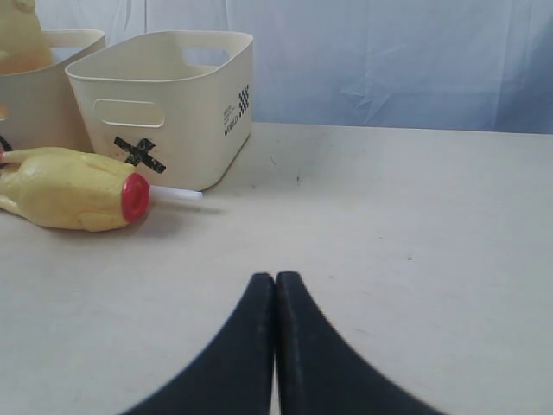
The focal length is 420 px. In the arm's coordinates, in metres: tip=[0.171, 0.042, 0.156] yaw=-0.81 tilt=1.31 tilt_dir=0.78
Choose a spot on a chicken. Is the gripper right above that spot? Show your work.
Chicken: at (58, 188)
Where the gripper would land: below the image
Offset right in the image ≈ -0.210 m
Offset up in the image ≈ 0.258 m
Image right, in the arm's axes = (cos(yaw), sin(yaw)) = (cos(-0.81), sin(-0.81)) = (0.689, -0.724)
Image up, in the arm's axes = (-sin(yaw), cos(yaw)) = (0.724, 0.689)
Move = offset right × image right + offset up × image up = -0.210 × (0.689, -0.724) + 0.258 × (0.724, 0.689) = (0.042, 0.330) m
Target = tip + move = (0.171, 0.042) + (0.042, 0.330) = (0.213, 0.372) m
Length of the move = √(0.042² + 0.330²) = 0.333 m
Lined up (within 0.02 m)? 0.333 ≥ 0.02, so no
